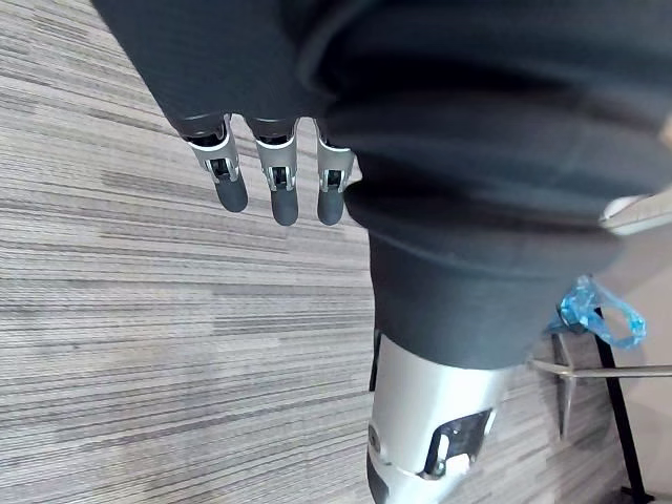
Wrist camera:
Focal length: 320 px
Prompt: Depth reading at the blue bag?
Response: 0.816 metres

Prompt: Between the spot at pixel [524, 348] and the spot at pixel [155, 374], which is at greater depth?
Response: The spot at pixel [155, 374]

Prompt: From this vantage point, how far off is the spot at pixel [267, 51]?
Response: 0.066 metres

